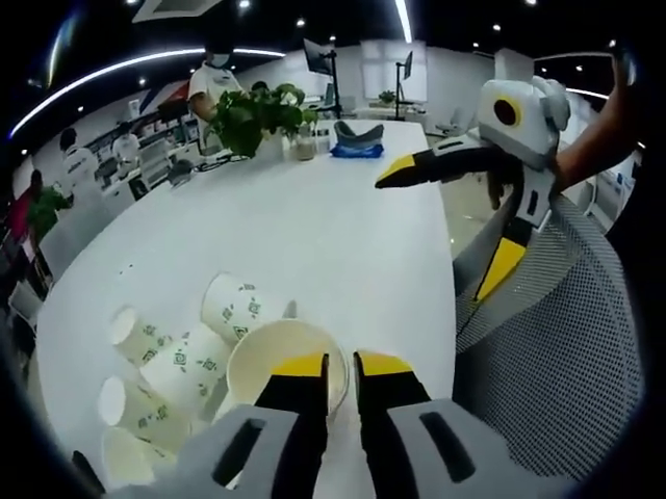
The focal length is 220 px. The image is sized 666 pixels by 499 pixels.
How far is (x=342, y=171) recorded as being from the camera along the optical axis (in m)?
0.59

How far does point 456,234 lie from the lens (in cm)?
169.2

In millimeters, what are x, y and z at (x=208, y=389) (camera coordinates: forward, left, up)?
(141, 116, -126)

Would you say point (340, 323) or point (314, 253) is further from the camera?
point (314, 253)

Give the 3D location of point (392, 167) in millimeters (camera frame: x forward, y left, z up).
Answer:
(211, -56, 83)

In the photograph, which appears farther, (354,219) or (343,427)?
(354,219)

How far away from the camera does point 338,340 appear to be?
0.22 m

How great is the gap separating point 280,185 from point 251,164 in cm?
31.3

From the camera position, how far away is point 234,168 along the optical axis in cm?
74.1

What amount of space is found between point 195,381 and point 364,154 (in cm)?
71.5

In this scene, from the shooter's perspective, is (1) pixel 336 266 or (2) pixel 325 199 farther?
(2) pixel 325 199

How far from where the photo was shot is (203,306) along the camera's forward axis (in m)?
0.18

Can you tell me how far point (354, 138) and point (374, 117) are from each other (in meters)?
3.04

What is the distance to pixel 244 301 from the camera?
185 millimetres

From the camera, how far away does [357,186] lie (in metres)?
0.50

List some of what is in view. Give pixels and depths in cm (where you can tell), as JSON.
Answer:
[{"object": "upright paper cup", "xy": [267, 344], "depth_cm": 13.4}, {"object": "mesh-backed chair", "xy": [562, 353]}, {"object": "white table", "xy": [312, 229], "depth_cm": 37.6}]

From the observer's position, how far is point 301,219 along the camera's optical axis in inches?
15.85

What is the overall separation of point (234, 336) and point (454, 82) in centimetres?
579.0
